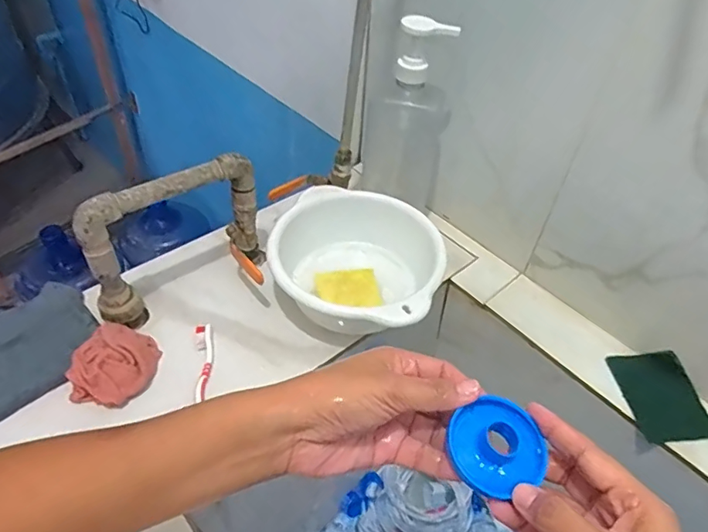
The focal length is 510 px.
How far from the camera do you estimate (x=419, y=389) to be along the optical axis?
0.291 metres

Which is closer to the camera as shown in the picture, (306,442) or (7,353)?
(306,442)

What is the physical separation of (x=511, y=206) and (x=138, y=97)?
1.386 metres

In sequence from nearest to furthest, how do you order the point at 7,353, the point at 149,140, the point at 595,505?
1. the point at 595,505
2. the point at 7,353
3. the point at 149,140

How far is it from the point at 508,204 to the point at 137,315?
472mm

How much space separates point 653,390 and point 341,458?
1.431 feet

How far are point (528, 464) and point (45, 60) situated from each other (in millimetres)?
2334

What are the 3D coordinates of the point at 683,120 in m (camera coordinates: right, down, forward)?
(0.301, -0.133, 0.467)

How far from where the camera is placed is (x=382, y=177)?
71.0 centimetres

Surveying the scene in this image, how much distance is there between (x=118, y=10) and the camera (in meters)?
1.398

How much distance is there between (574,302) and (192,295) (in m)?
0.474

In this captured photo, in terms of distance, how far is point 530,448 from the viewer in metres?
0.290

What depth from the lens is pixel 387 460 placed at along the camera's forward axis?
304 mm

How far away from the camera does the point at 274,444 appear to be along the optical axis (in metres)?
0.280

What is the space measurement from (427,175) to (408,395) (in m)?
0.481

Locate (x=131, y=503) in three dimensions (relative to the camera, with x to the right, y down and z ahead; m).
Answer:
(-0.118, 0.126, 0.271)

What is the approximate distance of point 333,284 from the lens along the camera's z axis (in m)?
0.610

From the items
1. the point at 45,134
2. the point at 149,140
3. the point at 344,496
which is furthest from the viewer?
the point at 149,140

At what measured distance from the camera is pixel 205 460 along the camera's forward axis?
0.276 meters

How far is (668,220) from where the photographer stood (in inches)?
20.13

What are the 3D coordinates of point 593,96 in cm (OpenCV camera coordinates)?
(24.7, -17.5, 52.6)

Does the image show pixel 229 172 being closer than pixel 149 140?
Yes

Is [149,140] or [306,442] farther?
[149,140]
